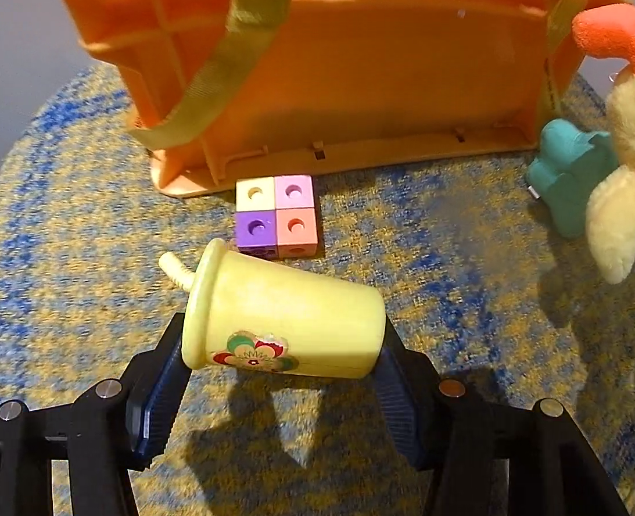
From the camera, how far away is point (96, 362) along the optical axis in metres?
0.155

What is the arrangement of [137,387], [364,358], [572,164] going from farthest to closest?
[572,164]
[364,358]
[137,387]

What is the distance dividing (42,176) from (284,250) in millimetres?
190

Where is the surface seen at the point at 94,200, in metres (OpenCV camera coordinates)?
(-0.139, -0.034, 0.192)

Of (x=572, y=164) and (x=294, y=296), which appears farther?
(x=572, y=164)

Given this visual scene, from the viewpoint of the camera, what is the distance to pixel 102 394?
70mm

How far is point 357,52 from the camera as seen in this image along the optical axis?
5.39 inches

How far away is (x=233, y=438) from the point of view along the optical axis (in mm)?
145

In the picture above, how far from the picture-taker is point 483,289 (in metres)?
0.179

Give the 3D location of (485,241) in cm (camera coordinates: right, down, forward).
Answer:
(9.7, -0.8, 19.0)

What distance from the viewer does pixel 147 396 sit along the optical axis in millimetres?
73

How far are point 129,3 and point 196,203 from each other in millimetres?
120

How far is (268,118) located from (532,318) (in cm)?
18.0

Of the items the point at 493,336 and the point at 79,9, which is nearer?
the point at 79,9

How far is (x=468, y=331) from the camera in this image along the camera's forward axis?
17.0cm

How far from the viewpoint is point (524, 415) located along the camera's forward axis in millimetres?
74

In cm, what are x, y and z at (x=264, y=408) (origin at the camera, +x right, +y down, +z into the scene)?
(-2.3, 6.9, 15.2)

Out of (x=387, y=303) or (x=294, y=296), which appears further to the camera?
(x=387, y=303)

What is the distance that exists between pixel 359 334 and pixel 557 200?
15.6 centimetres

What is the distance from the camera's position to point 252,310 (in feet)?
0.315

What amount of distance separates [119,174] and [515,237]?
0.250 meters

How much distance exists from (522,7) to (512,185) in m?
0.118

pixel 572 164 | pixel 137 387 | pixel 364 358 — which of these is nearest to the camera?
pixel 137 387
